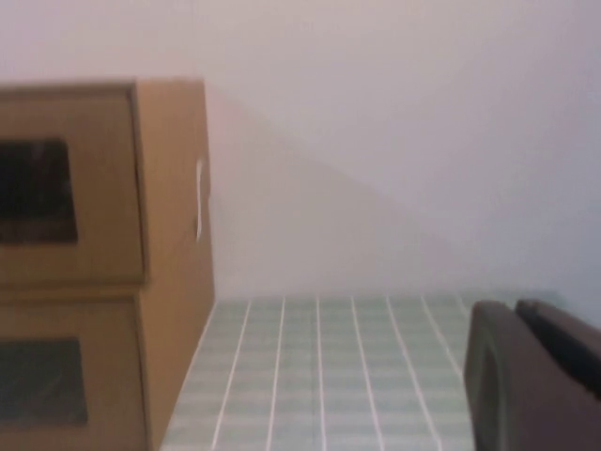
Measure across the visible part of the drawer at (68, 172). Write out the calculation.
Real size ≈ 14.5 cm
Opposite edges: (66, 90), (71, 281)
Size in pixels = √((71 − 66)² + (281 − 90)²) = 191 px
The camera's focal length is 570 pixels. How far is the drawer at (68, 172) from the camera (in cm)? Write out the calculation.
Depth = focal length × real size ÷ size in pixels = 570 × 14.5 ÷ 191 = 43.3 cm
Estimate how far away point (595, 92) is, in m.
0.708
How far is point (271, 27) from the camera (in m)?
0.693
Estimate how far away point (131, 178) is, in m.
0.434
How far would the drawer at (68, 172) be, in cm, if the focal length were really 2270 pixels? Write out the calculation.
Depth = focal length × real size ÷ size in pixels = 2270 × 14.5 ÷ 191 = 172.3 cm
